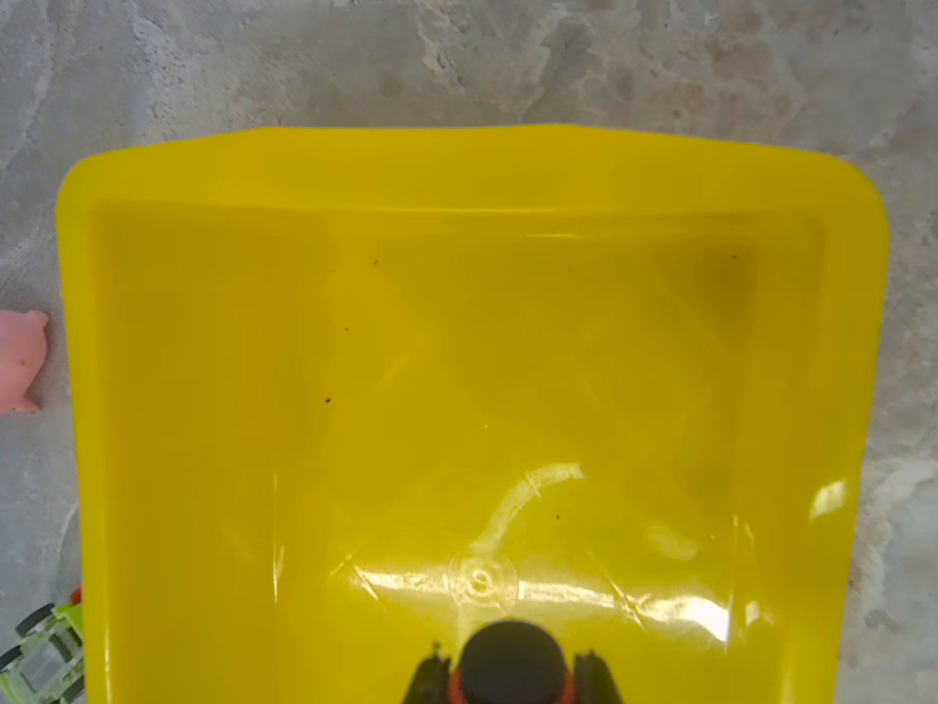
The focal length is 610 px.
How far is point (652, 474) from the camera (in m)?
0.193
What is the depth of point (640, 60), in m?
0.182
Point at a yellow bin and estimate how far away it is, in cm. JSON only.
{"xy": [467, 375], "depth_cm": 20.4}
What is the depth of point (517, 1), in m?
0.189
